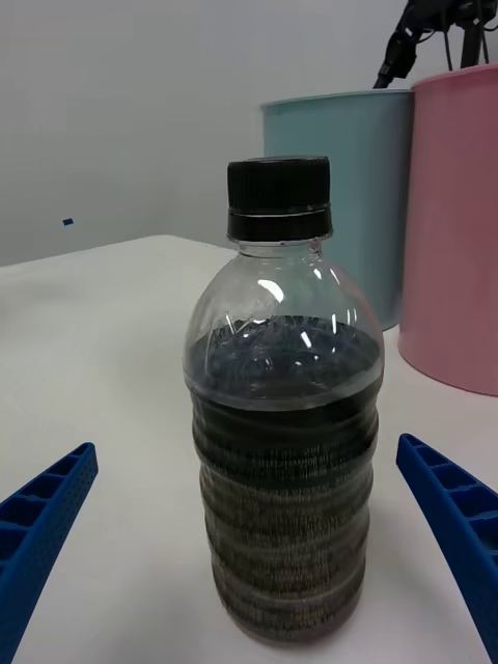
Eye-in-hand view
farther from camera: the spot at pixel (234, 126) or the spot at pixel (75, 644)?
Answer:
spot at pixel (234, 126)
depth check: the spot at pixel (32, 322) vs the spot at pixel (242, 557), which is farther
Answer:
spot at pixel (32, 322)
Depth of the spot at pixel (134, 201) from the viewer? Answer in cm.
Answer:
145.4
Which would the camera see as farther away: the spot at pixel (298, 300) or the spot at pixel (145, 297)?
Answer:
spot at pixel (145, 297)
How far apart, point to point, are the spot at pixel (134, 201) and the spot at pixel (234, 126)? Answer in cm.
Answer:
52.0
